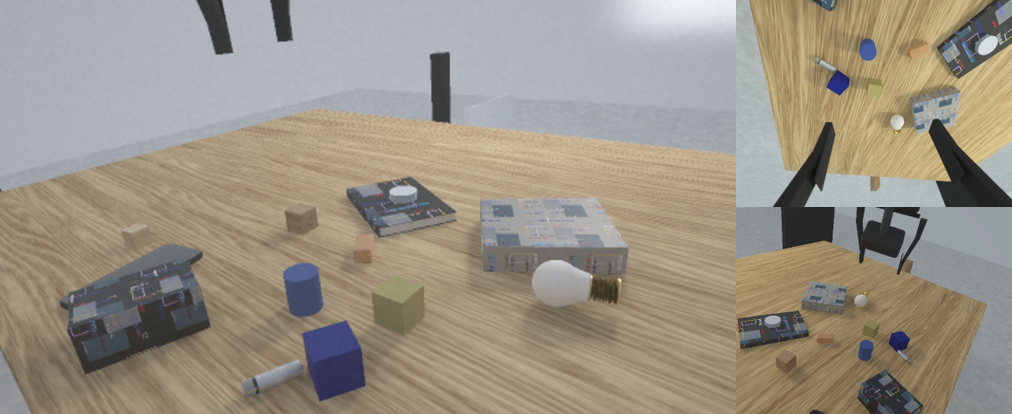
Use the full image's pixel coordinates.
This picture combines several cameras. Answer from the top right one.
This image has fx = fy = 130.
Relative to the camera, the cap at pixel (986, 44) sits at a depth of 31.0 centimetres.
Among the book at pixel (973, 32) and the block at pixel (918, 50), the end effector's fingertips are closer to the block.
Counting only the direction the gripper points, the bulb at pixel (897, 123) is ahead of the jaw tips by 22.6 centimetres.
